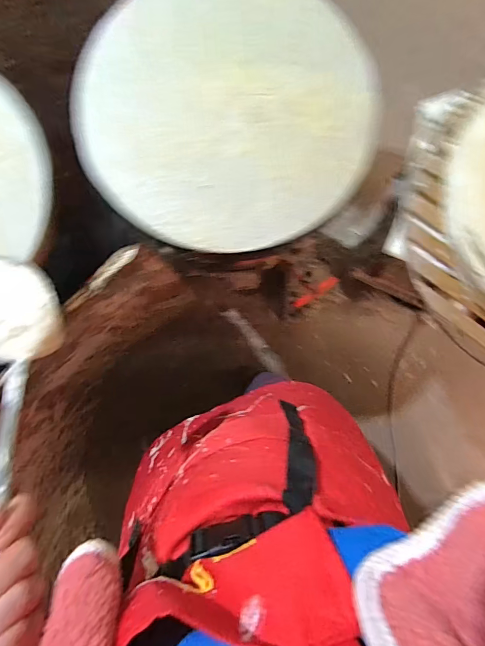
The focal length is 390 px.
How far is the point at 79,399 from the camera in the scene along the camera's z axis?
1109 millimetres

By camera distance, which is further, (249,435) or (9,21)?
(9,21)

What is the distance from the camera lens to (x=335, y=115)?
48.6 cm

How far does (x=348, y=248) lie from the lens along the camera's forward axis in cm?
131.7

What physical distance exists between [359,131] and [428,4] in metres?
1.599

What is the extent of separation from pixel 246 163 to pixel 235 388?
102.2cm

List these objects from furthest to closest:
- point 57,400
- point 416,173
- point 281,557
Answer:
point 57,400
point 416,173
point 281,557

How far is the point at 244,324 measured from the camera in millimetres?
1394

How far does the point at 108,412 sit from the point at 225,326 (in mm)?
476

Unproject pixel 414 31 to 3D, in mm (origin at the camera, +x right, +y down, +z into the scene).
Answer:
(743, -1259, 1613)

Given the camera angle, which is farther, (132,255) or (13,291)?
(132,255)

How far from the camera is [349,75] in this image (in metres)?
0.484

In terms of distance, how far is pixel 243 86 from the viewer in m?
0.496

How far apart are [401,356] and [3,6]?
137.2 cm

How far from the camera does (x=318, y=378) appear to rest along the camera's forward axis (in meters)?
1.411

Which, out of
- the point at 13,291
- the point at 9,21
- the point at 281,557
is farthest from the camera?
the point at 9,21

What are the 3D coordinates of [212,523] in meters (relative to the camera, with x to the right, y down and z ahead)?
(-0.027, 0.180, 0.367)

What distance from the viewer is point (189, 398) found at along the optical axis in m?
1.399

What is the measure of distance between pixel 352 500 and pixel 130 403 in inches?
41.39

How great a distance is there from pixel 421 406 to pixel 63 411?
3.850 feet

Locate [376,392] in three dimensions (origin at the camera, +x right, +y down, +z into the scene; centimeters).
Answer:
(46.9, 24.1, 139.5)

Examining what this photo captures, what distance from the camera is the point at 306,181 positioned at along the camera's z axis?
0.492 metres
